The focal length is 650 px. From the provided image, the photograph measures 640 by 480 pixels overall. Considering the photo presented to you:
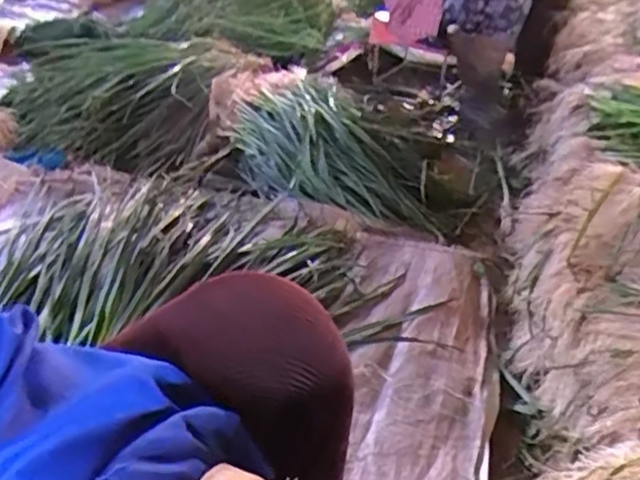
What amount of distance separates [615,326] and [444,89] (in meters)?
1.11

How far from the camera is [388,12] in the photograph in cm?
167.1

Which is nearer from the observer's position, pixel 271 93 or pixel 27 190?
pixel 27 190

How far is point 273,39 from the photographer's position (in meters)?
1.83

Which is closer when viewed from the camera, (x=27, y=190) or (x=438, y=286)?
(x=438, y=286)

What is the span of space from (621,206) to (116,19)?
1.87 metres

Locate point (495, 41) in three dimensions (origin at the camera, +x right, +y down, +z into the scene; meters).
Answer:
(0.375, -0.423, 1.396)

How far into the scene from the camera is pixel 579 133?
3.807 feet

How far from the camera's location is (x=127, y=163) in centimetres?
134.9

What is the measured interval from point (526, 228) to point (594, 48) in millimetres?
392

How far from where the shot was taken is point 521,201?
1.31 m

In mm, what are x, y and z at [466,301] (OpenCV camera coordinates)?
(236, 99, 1054)

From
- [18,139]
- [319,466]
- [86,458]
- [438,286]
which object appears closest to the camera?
[86,458]

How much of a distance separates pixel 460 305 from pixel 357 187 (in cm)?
32.2

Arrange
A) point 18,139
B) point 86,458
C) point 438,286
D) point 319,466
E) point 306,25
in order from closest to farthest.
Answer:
point 86,458 → point 319,466 → point 438,286 → point 18,139 → point 306,25

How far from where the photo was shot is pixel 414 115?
1.64m

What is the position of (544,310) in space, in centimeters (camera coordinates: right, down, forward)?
(32.4, 10.2, 94.3)

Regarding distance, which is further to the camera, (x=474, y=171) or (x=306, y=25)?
(x=306, y=25)

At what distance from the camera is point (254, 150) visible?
1386 millimetres

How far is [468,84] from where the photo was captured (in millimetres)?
1743

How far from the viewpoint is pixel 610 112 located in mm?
1132

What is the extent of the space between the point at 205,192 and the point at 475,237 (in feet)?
1.80

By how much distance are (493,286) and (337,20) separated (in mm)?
1100
